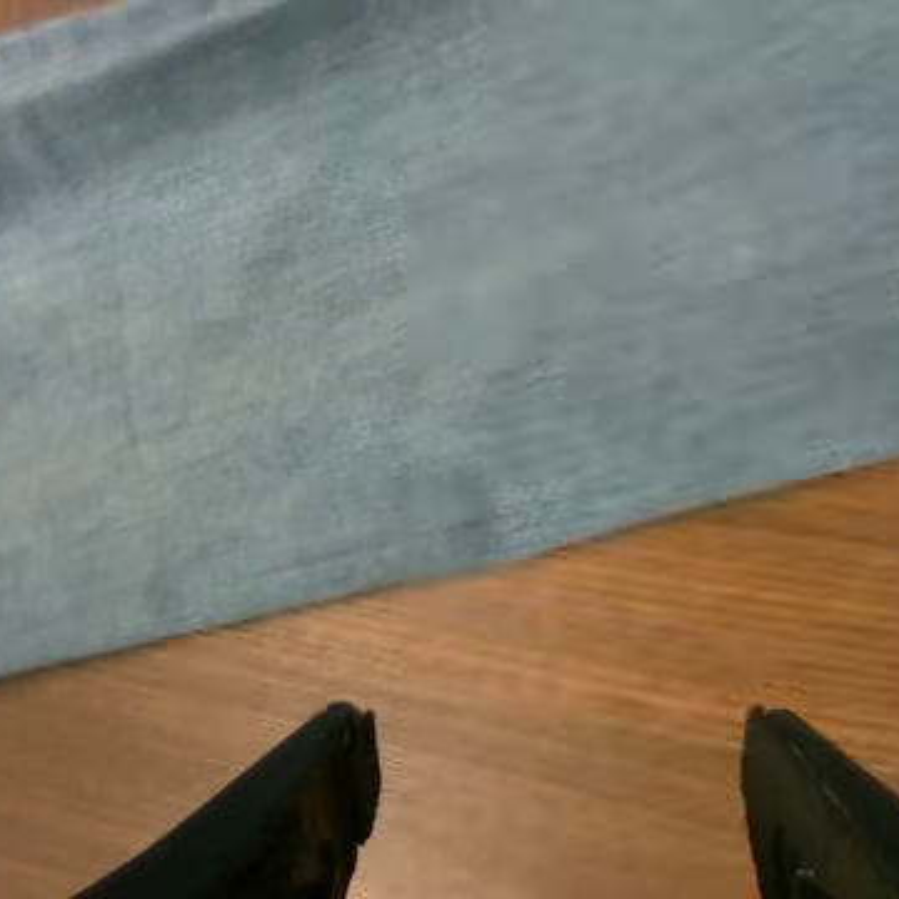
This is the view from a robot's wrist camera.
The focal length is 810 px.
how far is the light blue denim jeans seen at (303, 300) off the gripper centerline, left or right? 7.2 cm to the left
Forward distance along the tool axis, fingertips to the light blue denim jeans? 15.0 cm
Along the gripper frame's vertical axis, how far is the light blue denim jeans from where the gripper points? 1.5 cm up
